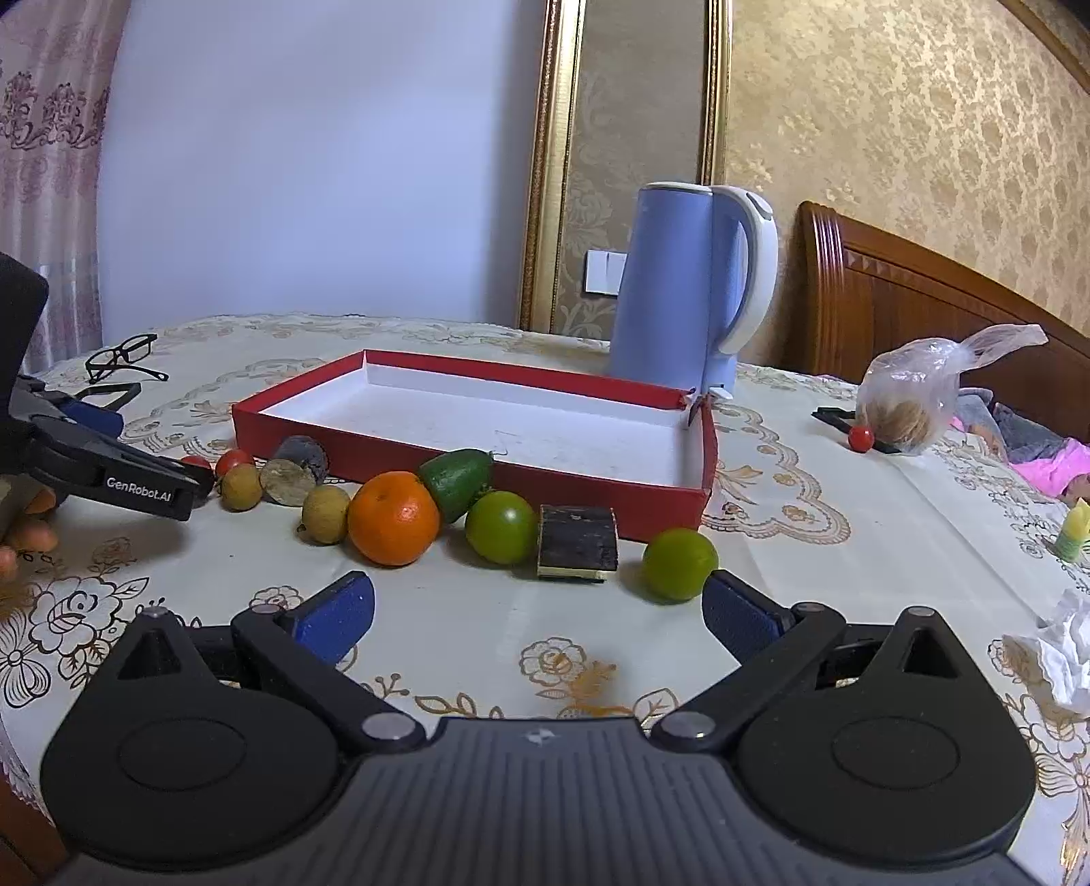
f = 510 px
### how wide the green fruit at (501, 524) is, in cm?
approx. 3.2 cm

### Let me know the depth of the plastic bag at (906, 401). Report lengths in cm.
approx. 39.9 cm

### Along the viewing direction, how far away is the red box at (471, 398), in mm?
approx. 451 mm

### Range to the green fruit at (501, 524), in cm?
approx. 22.6 cm

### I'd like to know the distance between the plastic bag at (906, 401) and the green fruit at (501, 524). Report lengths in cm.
approx. 42.0 cm

